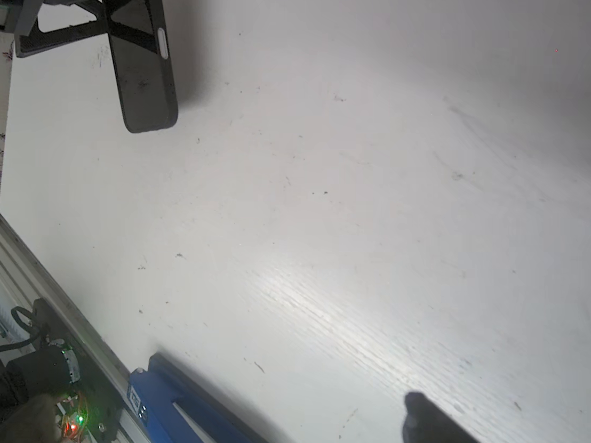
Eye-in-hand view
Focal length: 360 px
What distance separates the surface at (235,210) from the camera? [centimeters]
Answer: The depth is 27.2 cm.
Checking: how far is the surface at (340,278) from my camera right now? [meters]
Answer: Depth: 0.240 m.
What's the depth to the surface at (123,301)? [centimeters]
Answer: Somewhere near 34.9 cm.
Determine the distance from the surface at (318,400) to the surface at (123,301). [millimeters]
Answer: I get 217 mm.
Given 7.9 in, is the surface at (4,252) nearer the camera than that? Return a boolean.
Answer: false
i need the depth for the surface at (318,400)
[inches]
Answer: It's roughly 10.0 in from the lens.
